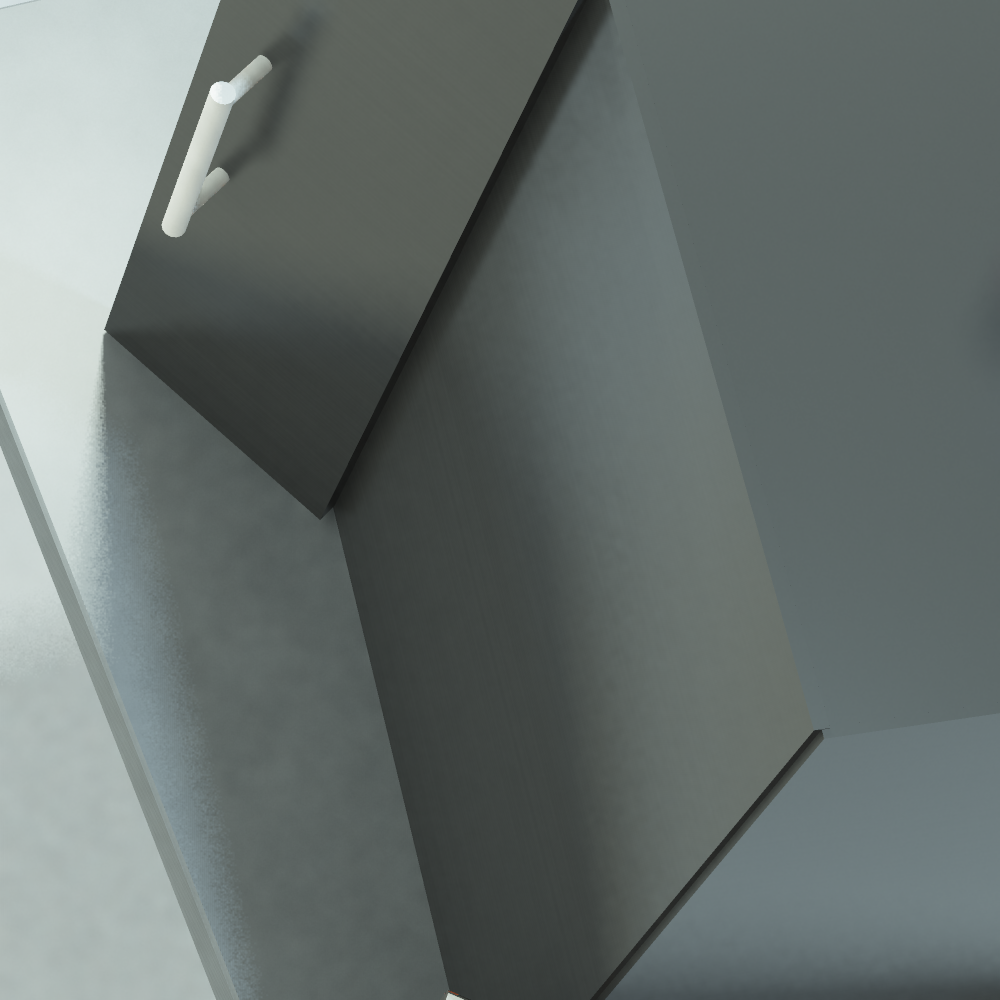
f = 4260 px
Prompt: How far does point [866, 226] sit from point [402, 444]?
A: 1.10 m
B: 0.23 m
C: 0.65 m
D: 0.38 m
Response: D

Prompt: How far does point [531, 718] sit from point [469, 764]?
A: 0.22 m
B: 0.06 m
C: 0.15 m
D: 0.10 m
Response: D

Prompt: How far does point [902, 193] sit from point [465, 884]?
A: 0.45 m
B: 0.30 m
Response: A

Prompt: Tell me if point [866, 226] is nearer to the camera than 0.7 m.
A: Yes
B: No
Response: B

Prompt: Tell me the distance from the viewpoint to point [817, 542].
A: 1.53 m
B: 4.39 m
C: 2.59 m
Response: A

Prompt: Give me the depth of point [902, 193].
A: 0.91 m
B: 1.60 m
Response: B

